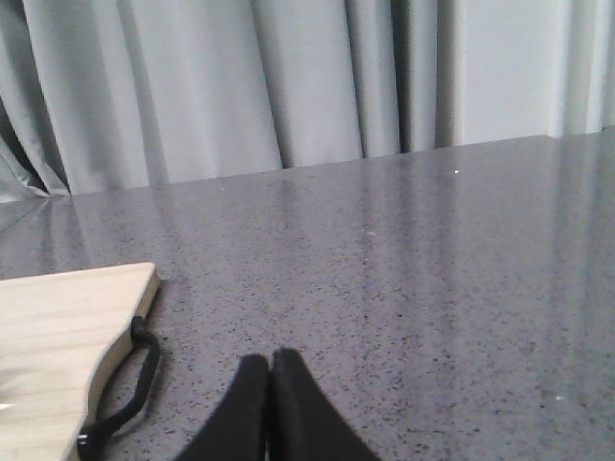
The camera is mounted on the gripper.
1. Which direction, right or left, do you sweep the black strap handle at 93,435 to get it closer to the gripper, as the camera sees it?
Right.
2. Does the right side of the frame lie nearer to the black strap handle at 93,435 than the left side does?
No.
